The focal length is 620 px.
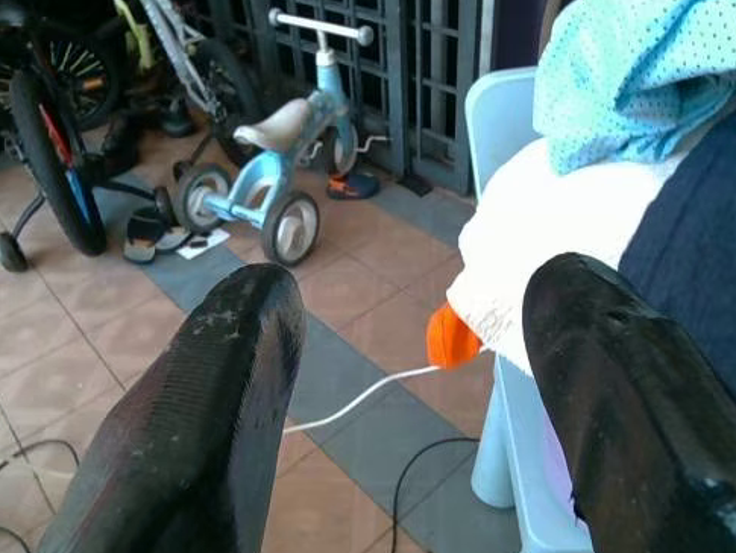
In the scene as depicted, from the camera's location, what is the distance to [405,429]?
1.058 m

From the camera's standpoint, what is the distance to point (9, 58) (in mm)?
1303

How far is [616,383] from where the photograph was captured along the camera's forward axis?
0.229ft

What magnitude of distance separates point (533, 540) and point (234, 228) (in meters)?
1.119

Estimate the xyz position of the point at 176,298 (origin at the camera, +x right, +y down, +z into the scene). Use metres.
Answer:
(-0.417, 0.047, 1.352)

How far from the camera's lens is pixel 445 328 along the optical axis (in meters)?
0.523

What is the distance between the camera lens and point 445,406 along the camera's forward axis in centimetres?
108.5

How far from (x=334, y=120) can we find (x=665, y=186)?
4.230ft

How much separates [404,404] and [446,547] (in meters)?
0.258

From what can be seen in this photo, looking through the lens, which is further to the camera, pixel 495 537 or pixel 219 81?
pixel 219 81

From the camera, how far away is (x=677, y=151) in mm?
361

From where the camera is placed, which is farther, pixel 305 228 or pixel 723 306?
pixel 305 228

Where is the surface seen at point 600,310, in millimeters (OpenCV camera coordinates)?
(30, 4, 80)

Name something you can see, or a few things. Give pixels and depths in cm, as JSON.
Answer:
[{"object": "light blue dotted cloth", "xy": [654, 26], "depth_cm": 31.0}, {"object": "white garment", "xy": [556, 237], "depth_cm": 38.9}]

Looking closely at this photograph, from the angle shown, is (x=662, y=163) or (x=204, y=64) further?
(x=204, y=64)

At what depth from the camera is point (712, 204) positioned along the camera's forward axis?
0.319 metres

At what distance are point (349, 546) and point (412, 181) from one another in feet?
3.123

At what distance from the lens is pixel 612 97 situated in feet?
1.132
